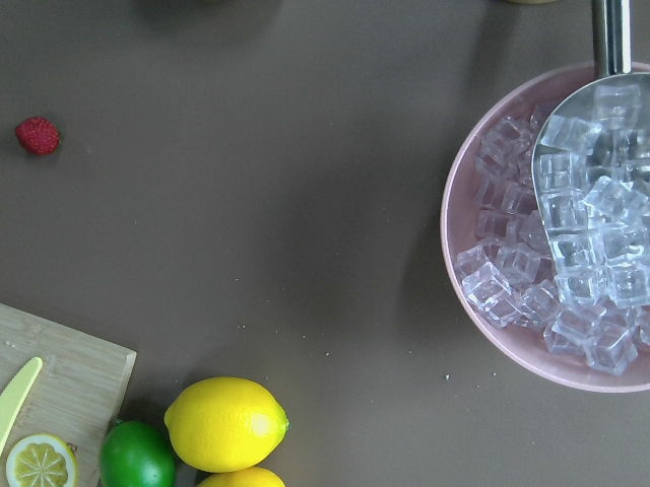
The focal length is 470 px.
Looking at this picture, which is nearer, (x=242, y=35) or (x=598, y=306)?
(x=598, y=306)

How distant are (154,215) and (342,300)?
0.578 feet

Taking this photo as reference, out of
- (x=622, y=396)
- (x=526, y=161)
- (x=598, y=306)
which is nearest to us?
(x=598, y=306)

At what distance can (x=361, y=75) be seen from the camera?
0.392 metres

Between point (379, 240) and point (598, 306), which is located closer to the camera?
point (598, 306)

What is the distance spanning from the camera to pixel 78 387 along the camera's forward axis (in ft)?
1.276

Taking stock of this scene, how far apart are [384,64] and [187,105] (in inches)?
6.72

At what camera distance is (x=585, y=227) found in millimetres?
291

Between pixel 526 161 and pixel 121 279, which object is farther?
pixel 121 279

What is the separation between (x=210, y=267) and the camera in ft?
1.306

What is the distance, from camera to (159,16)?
1.334ft

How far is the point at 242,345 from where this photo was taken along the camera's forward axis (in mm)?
394

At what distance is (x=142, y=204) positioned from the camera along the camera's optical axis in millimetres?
404

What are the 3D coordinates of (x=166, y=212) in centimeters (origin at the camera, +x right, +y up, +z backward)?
(-13.7, 2.5, -40.2)

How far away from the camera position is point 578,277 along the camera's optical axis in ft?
0.959

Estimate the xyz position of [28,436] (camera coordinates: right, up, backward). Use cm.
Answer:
(-24.6, -16.2, -38.7)

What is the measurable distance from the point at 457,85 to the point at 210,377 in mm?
318

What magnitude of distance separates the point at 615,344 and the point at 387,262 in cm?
16.8

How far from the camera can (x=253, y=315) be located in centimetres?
39.4

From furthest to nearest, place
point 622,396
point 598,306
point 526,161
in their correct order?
point 622,396 > point 526,161 > point 598,306

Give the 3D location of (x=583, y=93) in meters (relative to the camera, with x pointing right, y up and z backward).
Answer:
(0.151, 0.087, -0.276)

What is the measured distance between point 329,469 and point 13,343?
0.284 meters

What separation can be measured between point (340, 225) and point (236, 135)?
118 mm
